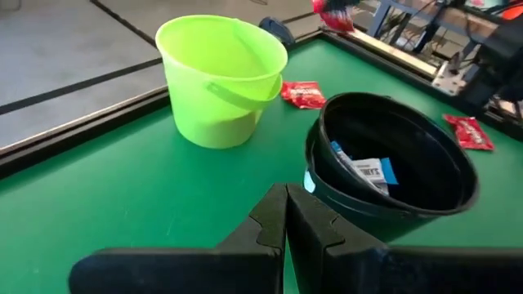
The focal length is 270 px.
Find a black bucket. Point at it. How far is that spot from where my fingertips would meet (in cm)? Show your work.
Where the fingertips would meet: pixel (288, 195), depth: about 11.0 cm
Black bucket: pixel (392, 162), depth: about 30.8 cm
Ahead = object depth - fingertip depth = 30.8 - 11.0 = 19.8 cm
Right of the fingertips: about 14.1 cm
Down from the fingertips: about -0.3 cm
Total distance = sqrt(ahead^2 + right^2 + down^2) = sqrt(19.8^2 + 14.1^2 + (-0.3)^2) = 24.3 cm
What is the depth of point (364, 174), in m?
0.288
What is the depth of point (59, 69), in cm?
170.5
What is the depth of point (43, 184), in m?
0.263
